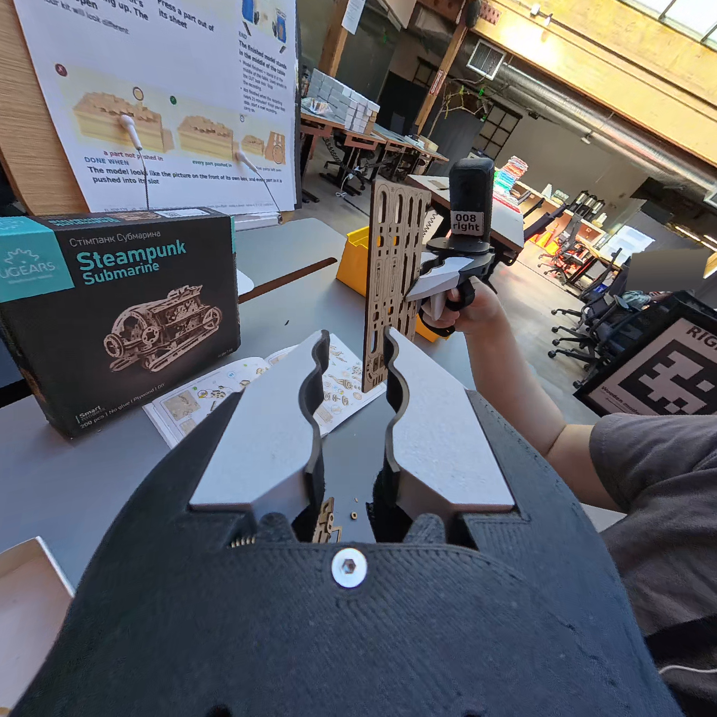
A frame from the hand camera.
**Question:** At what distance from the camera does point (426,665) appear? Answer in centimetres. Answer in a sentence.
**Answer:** The distance from the camera to point (426,665) is 4.0 cm.

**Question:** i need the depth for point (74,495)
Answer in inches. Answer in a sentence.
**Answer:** Measured from the camera, point (74,495) is 9.7 in away.

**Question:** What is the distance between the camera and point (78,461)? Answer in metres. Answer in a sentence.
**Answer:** Point (78,461) is at a depth of 0.262 m.

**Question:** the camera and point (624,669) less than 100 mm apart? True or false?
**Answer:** True.

